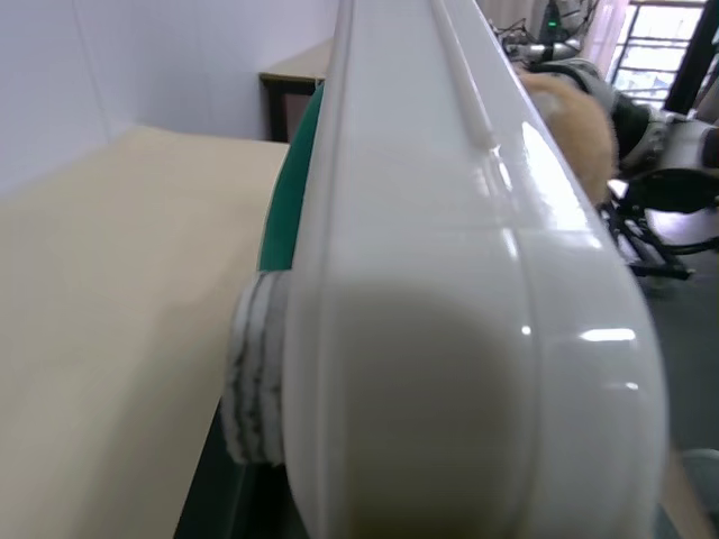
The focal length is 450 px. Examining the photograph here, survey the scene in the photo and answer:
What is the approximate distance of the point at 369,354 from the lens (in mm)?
50

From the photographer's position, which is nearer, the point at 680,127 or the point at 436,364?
the point at 436,364

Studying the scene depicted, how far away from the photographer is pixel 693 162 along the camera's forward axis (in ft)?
1.13

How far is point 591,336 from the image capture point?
4.9 cm

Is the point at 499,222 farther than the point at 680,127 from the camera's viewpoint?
No

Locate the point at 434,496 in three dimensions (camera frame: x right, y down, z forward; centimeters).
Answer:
(0.9, 2.7, 5.2)

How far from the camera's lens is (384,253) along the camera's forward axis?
0.172 ft

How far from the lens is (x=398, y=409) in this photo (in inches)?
1.92

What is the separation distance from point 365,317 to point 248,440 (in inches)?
0.88

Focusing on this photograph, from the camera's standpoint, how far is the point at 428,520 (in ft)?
0.17

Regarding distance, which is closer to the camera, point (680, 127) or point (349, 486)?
point (349, 486)

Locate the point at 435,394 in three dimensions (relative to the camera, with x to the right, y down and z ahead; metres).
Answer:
(0.008, 0.014, 0.049)

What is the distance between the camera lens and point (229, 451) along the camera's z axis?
0.188 feet

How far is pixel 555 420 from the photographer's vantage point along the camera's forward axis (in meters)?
0.05

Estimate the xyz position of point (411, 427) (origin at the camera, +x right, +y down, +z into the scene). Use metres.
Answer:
(0.006, 0.017, 0.049)

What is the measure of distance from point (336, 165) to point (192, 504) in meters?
0.05

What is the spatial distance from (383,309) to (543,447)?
24 mm

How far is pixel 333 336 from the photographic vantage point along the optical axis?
50 mm

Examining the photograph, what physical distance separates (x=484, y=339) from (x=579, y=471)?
1.7cm

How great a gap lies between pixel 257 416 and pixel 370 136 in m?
0.04
